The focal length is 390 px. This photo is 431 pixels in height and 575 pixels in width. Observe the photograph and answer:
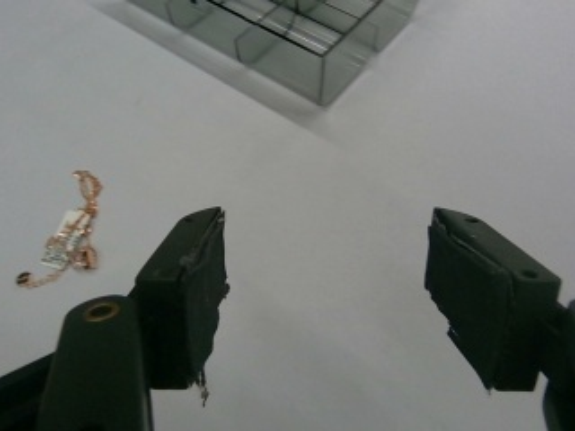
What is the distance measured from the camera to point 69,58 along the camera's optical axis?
0.265 metres

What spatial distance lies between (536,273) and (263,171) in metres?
0.166

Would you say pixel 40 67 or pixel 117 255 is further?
pixel 40 67

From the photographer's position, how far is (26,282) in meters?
0.193

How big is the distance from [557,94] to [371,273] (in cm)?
17.8

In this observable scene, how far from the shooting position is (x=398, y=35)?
0.272m

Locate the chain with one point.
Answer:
(65,236)

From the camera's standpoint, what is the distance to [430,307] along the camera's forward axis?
0.184 m

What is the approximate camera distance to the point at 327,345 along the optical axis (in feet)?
0.580

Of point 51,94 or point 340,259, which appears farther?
point 51,94

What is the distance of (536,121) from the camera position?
235 mm

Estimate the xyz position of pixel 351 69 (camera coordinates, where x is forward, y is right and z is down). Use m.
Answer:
(0.255, 0.042, -0.096)

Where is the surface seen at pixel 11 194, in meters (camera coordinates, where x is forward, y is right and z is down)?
(0.216, -0.152, -0.011)

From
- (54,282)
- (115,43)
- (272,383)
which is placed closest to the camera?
(272,383)

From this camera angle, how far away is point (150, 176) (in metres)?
0.221

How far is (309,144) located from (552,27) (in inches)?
8.07

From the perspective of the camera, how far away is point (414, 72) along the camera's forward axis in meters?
0.255
